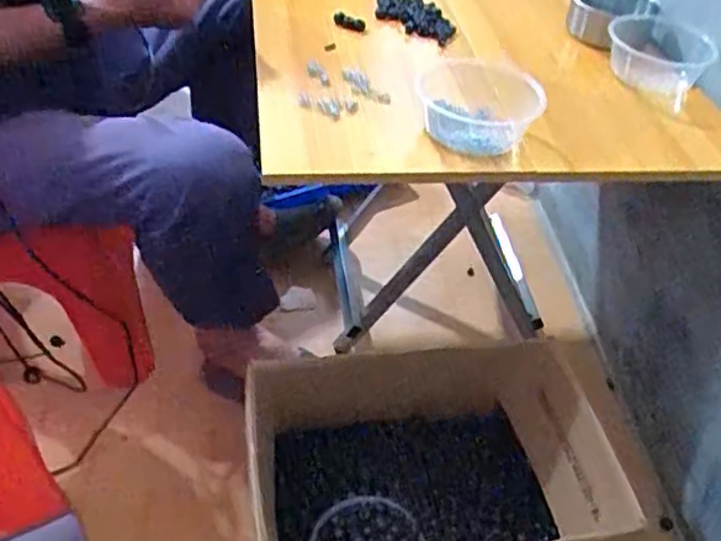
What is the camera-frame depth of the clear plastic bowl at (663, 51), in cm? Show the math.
Edge pixels: (610, 55), (718, 55)
Physical span across the line of sight ≈ 15.0 cm
Span in pixels = 718 - 610 = 108 px
Focal length ≈ 710 px
Distance = focal length * physical span / span in pixels = 710 * 15.0 / 108 = 98.6 cm
